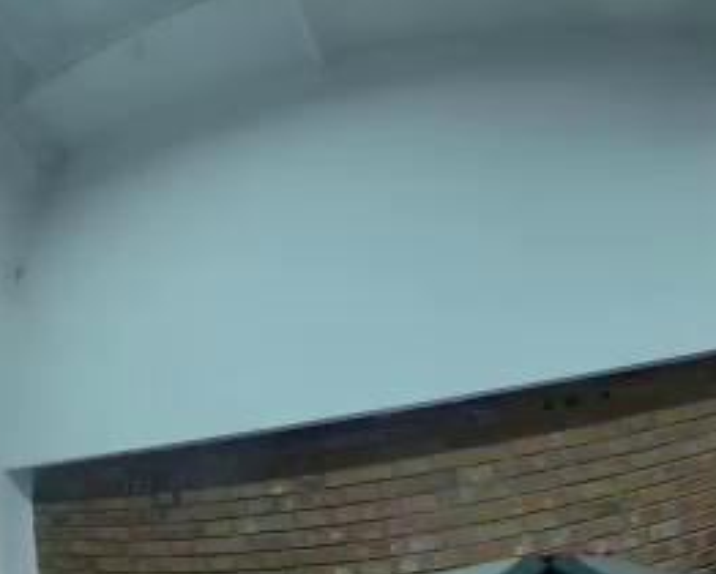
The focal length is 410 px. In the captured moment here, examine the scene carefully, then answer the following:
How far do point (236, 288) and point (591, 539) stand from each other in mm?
1414

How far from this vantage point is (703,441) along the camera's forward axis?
88.1 cm

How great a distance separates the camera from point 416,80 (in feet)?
5.654

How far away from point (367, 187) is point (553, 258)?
0.706 meters

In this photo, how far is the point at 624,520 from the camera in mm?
883

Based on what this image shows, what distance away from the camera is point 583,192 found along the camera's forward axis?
1248 mm

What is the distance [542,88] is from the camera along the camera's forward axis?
4.963 ft

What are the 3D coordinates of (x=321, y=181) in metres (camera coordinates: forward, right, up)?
(1.614, -0.144, 0.386)

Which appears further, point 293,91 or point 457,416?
point 293,91

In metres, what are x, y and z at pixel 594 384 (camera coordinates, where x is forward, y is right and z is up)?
(1.092, 0.708, -0.291)

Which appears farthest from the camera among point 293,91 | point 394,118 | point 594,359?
point 293,91

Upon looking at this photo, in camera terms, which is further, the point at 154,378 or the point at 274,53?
the point at 274,53

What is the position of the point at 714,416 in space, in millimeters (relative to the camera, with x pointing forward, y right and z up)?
(898, 1070, -384)

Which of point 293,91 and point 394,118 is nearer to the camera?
point 394,118

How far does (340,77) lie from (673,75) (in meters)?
1.458

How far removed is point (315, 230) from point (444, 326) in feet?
1.932

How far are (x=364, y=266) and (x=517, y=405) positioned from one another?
26.00 inches

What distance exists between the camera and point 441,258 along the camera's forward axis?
4.285ft

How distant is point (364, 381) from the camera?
1.214m

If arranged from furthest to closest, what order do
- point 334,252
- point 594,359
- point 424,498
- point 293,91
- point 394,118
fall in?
point 293,91 > point 394,118 > point 334,252 > point 424,498 > point 594,359

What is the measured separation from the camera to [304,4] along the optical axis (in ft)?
5.715

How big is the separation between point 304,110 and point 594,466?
70.20 inches

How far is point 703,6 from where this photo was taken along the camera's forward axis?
1340 millimetres
